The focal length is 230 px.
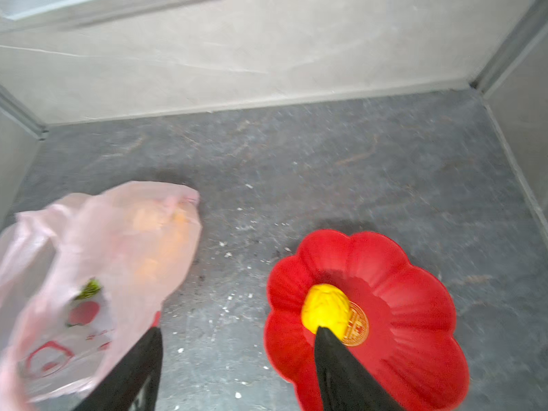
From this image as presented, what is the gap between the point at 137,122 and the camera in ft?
1.934

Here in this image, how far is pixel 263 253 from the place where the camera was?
16.95 inches

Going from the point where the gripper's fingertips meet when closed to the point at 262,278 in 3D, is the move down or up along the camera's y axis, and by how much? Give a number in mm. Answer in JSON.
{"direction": "down", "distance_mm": 72}

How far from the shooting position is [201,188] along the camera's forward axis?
493mm

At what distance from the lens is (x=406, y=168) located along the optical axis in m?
0.487

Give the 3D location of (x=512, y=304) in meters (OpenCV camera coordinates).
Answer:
(0.339, 0.133, 0.389)

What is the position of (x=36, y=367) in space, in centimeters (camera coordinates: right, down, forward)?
(-32.4, 20.9, 27.0)

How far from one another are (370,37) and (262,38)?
0.701 ft

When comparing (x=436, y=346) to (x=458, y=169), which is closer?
(x=436, y=346)

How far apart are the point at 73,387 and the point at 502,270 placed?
627 millimetres

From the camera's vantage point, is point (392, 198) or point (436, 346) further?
point (392, 198)

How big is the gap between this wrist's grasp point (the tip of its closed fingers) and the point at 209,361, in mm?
341

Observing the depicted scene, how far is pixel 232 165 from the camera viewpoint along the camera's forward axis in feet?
1.681

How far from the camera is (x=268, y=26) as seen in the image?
456mm

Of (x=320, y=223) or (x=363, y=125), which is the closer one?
(x=320, y=223)

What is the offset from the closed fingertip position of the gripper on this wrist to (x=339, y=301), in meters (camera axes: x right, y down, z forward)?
(0.104, 0.076, 0.248)

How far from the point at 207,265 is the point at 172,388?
18.8 cm

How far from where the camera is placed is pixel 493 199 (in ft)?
1.493

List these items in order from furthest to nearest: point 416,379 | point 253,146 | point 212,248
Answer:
point 253,146
point 212,248
point 416,379

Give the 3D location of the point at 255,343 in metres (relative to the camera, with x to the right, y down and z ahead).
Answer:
(-0.033, 0.209, 0.372)

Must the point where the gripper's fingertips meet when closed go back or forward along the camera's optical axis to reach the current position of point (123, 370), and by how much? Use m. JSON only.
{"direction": "back", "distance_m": 0.031}

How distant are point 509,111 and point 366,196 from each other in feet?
1.110

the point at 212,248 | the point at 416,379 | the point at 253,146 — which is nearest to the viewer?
the point at 416,379

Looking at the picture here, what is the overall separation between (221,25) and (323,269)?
477 millimetres

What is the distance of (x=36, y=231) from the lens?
24.3 centimetres

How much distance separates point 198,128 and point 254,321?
1.435ft

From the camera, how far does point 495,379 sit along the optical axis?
353 mm
